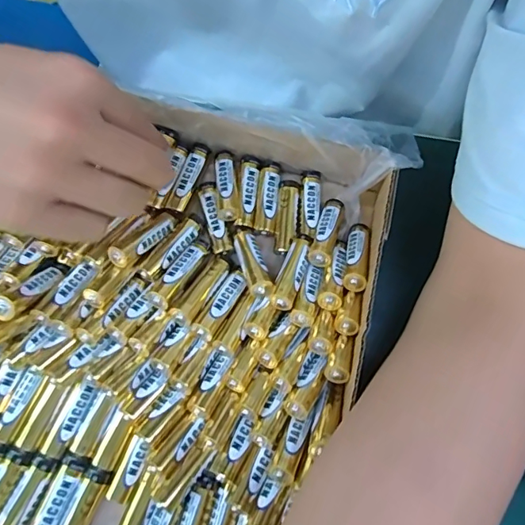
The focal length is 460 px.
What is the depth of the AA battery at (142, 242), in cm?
27.7
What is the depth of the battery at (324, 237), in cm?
28.9
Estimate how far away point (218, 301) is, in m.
0.264
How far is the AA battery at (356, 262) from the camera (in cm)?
28.2
